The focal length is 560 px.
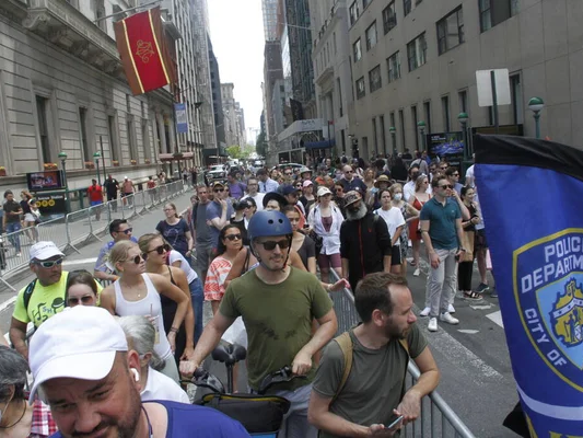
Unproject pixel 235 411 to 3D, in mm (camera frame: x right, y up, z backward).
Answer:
(-288, -991, -2876)

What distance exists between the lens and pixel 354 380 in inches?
113

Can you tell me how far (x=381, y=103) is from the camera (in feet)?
138

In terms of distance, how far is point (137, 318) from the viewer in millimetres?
2988

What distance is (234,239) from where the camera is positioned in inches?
226

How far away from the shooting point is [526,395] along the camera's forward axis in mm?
1964

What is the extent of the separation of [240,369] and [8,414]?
3.23m

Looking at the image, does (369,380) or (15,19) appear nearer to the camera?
(369,380)

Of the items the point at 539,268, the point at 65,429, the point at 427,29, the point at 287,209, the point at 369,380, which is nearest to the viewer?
the point at 65,429

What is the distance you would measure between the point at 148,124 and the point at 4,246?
36.8 meters

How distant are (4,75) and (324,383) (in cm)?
2245

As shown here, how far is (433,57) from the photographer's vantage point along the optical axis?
2998 cm

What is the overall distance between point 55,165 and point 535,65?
2002 cm

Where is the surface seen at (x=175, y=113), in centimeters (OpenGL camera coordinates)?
(-1260, 1147, -6050)

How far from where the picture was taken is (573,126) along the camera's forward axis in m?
18.0

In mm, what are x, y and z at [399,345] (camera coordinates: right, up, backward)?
(578, -675, -2981)

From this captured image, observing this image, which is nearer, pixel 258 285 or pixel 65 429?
pixel 65 429

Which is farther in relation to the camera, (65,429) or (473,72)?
(473,72)

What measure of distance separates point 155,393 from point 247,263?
260 cm

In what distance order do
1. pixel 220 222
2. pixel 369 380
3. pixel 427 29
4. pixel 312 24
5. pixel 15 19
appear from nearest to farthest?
pixel 369 380
pixel 220 222
pixel 15 19
pixel 427 29
pixel 312 24

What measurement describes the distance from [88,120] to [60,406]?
32819mm

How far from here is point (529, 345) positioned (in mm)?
1940

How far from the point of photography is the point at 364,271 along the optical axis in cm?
675
